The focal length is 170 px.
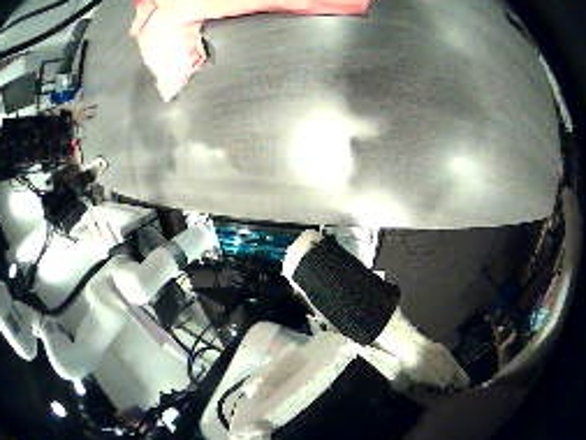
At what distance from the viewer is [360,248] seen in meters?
0.400

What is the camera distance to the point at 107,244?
162.5 cm

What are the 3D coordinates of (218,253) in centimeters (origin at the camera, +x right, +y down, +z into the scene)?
(-25.8, 12.2, 57.5)

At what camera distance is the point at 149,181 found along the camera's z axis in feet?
1.361

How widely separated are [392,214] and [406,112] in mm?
154

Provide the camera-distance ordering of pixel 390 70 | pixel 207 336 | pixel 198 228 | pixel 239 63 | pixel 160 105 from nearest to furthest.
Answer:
pixel 390 70
pixel 239 63
pixel 160 105
pixel 198 228
pixel 207 336

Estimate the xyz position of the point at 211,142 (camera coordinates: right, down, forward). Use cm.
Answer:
(-15.8, -15.5, 30.2)

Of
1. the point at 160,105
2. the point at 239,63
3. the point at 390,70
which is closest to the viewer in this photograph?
the point at 390,70

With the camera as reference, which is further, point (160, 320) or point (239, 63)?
point (160, 320)

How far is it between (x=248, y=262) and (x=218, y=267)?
0.470ft

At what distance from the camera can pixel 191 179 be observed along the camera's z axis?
0.358 meters

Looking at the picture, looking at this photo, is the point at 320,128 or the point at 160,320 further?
the point at 160,320

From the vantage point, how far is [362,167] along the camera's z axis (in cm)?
25.2

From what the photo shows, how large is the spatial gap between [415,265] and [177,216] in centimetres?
226.6

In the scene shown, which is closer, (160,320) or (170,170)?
(170,170)

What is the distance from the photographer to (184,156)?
0.336m

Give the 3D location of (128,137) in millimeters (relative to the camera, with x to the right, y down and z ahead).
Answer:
(-520, -264, 366)

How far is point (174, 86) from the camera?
0.252 m

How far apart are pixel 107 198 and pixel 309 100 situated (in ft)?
11.396

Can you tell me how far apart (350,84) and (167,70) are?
0.380 meters

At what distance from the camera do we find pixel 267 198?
1.060 ft

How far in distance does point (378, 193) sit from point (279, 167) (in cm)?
16.7

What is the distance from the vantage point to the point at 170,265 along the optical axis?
1.288 ft
